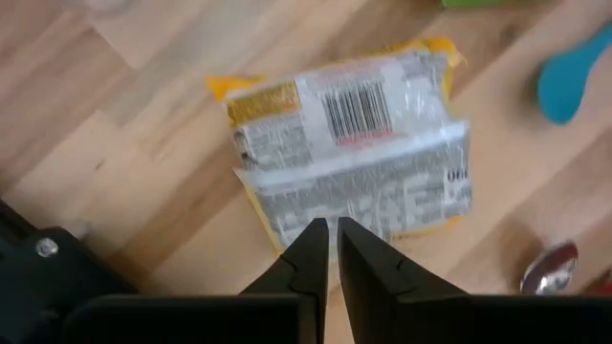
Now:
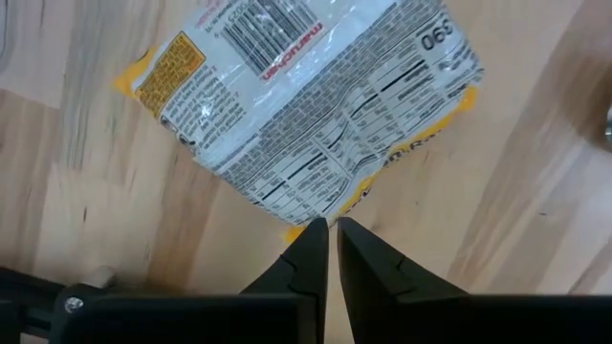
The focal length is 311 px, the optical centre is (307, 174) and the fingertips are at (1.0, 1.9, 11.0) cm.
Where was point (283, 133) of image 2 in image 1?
[330, 189]
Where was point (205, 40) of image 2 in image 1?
[307, 96]
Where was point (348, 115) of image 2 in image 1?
[379, 197]
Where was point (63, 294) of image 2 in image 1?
[37, 234]
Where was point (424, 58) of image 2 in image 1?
[444, 185]
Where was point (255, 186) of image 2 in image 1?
[285, 217]
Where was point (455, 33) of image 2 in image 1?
[468, 179]
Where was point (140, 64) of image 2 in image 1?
[245, 82]
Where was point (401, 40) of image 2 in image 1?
[437, 166]
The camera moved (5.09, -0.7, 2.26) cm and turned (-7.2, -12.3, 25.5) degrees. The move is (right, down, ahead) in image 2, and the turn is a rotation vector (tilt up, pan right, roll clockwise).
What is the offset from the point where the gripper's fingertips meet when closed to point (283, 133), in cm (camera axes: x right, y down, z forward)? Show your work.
Same point in image 1: (330, 189)
Lens distortion: small
Without the rotation = (330, 189) rotated by (7.2, 12.3, -25.5) degrees = (393, 124)
Disparity in x = 393 - 283 = 110 px
Pixels from centre = 393 - 307 = 86 px
Depth = (focal length * move right - pixels from centre * move ahead) / disparity = (311 * 5.09 - 86 * 2.26) / 110 = (1582.99 - 194.36) / 110 = 1388.63 / 110 = 12.6 cm
Right of the camera = (x - centre x) * depth / focal length = (283 - 307) * 12.6 / 311 = -1.0 cm
Down from the camera = (y - centre y) * depth / focal length = (133 - 174) * 12.6 / 311 = -1.7 cm
From the fingertips = (right, down, depth) - fingertips = (-1.0, -1.7, 12.6) - (1.0, 1.9, 11.0) = (-2.0, -3.6, 1.6) cm
Between the fingers? no
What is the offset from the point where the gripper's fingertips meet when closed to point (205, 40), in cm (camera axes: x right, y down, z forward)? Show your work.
Same point in image 1: (307, 96)
Lens distortion: small
Without the rotation = (307, 96) rotated by (7.2, 12.3, -25.5) degrees = (329, 46)
Disparity in x = 329 - 205 = 124 px
Pixels from centre = 329 - 307 = 22 px
Depth = (focal length * move right - pixels from centre * move ahead) / disparity = (311 * 5.09 - 22 * 2.26) / 124 = (1582.99 - 49.72) / 124 = 1533.27 / 124 = 12.4 cm
Right of the camera = (x - centre x) * depth / focal length = (205 - 307) * 12.4 / 311 = -4.1 cm
Down from the camera = (y - centre y) * depth / focal length = (40 - 174) * 12.4 / 311 = -5.3 cm
From the fingertips = (right, down, depth) - fingertips = (-4.1, -5.3, 12.4) - (1.0, 1.9, 11.0) = (-5.1, -7.2, 1.4) cm
Between the fingers? no
